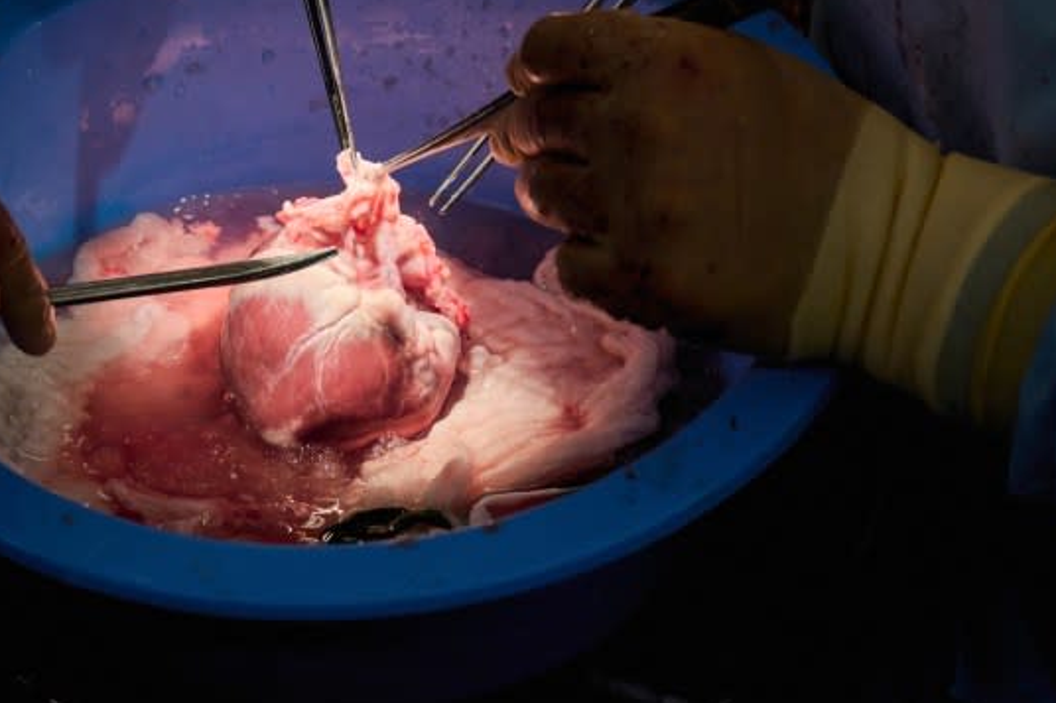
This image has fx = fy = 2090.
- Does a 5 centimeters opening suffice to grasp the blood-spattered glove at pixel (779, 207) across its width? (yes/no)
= no
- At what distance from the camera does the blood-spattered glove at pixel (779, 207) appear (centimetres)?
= 66.6
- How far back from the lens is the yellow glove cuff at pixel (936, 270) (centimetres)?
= 64.8
